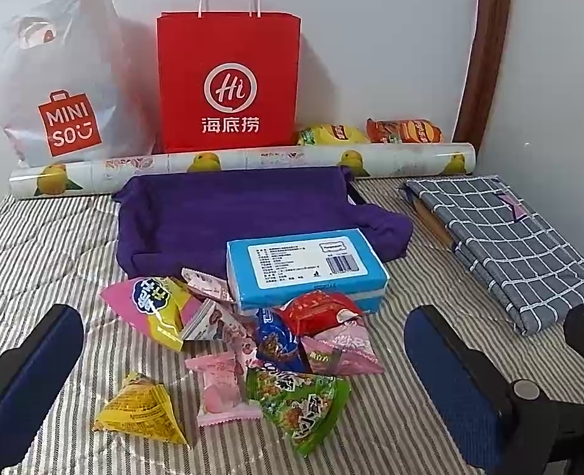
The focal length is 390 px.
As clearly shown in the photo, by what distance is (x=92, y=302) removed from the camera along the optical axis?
389mm

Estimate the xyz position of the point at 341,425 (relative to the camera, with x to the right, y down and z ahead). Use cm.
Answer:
(4.7, 16.6, 31.1)

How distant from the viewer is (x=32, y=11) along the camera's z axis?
0.369m

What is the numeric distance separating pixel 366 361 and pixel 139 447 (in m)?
0.206

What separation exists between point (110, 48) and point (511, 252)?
0.663 meters

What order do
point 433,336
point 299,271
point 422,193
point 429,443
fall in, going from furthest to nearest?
point 422,193 → point 299,271 → point 429,443 → point 433,336

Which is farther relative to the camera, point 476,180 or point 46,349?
point 476,180

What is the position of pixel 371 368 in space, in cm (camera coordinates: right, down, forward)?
(7.3, 11.7, 32.7)

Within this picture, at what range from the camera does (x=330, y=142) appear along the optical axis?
0.707m

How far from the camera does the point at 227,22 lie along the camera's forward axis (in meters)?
0.510

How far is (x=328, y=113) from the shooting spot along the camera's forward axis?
0.772 metres

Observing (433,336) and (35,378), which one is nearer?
(35,378)

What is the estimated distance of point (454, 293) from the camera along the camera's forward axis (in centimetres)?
46.6

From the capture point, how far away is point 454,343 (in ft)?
0.299

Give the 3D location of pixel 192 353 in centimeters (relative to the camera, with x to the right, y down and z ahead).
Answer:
(-9.3, 11.4, 35.5)

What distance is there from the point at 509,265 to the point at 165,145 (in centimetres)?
56.6

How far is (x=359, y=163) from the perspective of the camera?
2.154 feet

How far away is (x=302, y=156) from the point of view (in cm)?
62.8

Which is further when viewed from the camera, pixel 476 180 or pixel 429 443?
pixel 476 180

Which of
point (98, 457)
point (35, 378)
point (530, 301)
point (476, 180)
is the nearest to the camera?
point (35, 378)

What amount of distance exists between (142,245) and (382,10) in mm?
628

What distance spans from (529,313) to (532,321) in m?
0.011

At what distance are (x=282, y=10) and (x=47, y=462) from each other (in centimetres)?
73.9
